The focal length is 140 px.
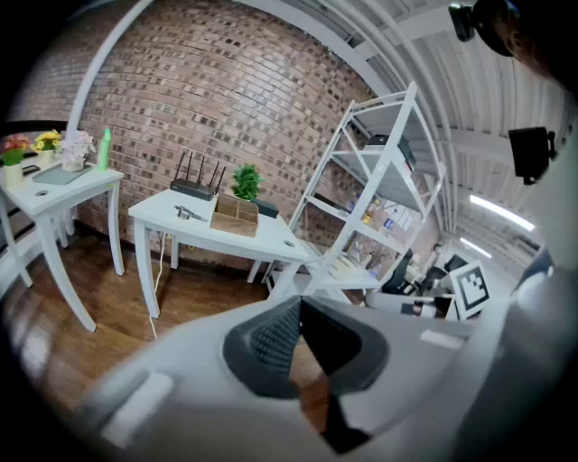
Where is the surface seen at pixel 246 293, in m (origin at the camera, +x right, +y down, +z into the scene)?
(-0.418, 0.570, 1.114)

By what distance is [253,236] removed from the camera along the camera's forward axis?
0.581m

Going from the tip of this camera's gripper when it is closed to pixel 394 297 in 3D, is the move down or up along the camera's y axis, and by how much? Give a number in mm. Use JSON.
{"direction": "down", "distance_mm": 51}

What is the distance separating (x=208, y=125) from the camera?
0.684 m

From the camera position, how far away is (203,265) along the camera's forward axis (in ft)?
3.491

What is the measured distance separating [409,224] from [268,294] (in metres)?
2.050

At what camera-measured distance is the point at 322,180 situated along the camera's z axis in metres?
1.150

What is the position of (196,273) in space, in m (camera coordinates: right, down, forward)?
(-0.840, 0.383, 1.011)

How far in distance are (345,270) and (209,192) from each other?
96.0 centimetres

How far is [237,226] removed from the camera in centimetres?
52.8

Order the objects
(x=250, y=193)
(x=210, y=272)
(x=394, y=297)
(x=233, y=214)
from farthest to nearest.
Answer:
(x=210, y=272)
(x=250, y=193)
(x=233, y=214)
(x=394, y=297)

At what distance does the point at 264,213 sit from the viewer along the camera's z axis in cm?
94.5

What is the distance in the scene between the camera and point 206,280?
1.017 meters

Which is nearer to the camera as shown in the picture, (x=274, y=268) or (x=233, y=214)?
(x=233, y=214)

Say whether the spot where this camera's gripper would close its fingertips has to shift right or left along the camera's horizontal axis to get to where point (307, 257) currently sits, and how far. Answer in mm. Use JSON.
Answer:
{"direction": "right", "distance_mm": 65}

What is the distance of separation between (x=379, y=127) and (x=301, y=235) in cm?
120.9

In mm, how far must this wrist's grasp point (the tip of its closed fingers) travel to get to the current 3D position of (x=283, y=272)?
668

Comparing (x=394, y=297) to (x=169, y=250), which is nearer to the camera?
(x=394, y=297)

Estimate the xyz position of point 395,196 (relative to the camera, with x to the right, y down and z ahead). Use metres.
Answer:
(0.980, -0.325, 1.109)

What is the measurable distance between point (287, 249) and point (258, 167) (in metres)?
0.665

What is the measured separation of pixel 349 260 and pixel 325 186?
0.701 meters

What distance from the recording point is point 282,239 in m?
0.720

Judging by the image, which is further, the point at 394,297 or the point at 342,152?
the point at 342,152

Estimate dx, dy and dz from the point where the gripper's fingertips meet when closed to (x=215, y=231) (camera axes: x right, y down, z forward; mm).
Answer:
(-307, -48, 374)

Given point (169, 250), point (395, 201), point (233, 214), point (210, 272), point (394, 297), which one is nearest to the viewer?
point (394, 297)

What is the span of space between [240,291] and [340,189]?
133.6 centimetres

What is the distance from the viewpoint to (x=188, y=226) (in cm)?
42.1
